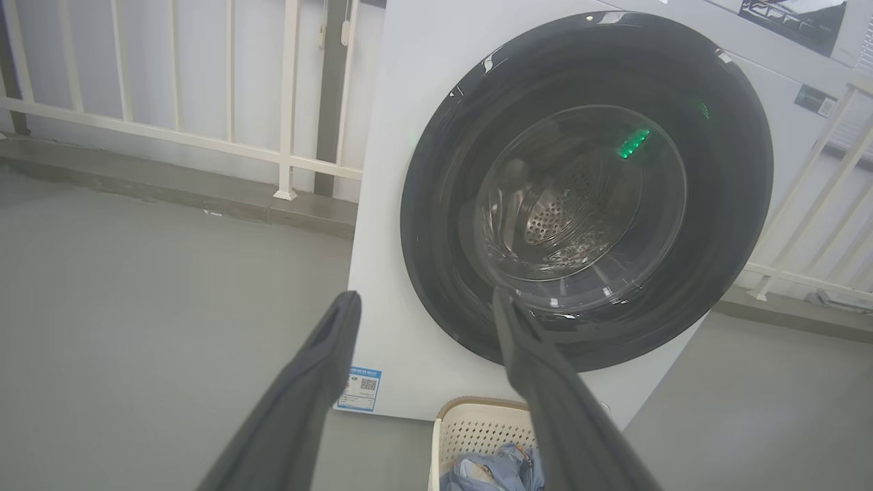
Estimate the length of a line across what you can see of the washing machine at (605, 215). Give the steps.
True size ≈ 51.7 cm
Edge pixels: (362, 183), (758, 236)
Size in pixels = sqrt((758 - 362)^2 + (236 - 183)^2) = 400 px
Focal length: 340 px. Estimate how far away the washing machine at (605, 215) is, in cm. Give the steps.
Depth = focal length * true size / size in pixels = 340 * 51.7 / 400 = 43.9 cm
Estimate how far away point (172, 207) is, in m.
1.151
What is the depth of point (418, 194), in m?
0.400
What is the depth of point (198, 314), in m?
0.763
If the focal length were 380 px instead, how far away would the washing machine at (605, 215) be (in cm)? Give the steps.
Depth = focal length * true size / size in pixels = 380 * 51.7 / 400 = 49.1 cm
